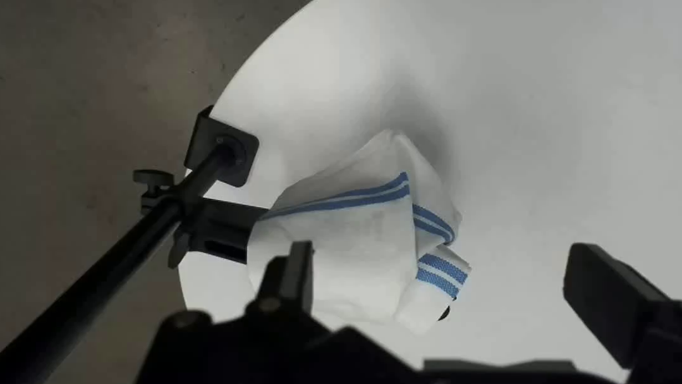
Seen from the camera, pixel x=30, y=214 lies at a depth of 1656 mm.
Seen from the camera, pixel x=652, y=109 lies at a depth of 581 mm.
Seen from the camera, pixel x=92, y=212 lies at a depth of 1631 mm.
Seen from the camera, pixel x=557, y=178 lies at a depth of 622 mm.
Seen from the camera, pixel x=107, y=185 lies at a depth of 1586 mm.
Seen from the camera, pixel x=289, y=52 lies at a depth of 596 mm.
